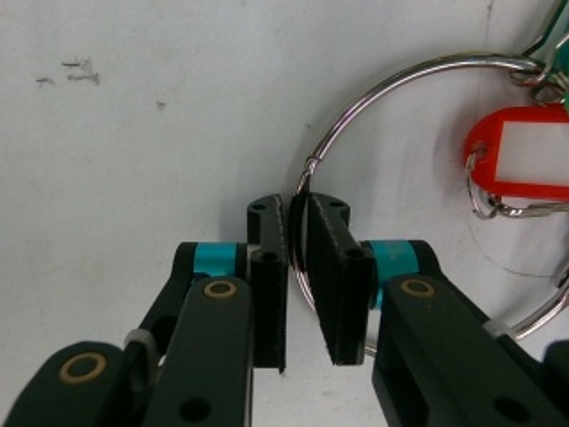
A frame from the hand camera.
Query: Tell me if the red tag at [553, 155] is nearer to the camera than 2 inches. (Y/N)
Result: N
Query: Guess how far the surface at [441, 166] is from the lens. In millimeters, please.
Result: 107 millimeters
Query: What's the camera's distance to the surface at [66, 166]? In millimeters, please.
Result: 98 millimeters
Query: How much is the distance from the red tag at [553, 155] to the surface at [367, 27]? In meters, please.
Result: 0.054 meters
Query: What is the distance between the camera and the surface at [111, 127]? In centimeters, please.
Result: 9.6 centimeters
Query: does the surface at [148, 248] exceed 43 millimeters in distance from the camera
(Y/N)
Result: Y
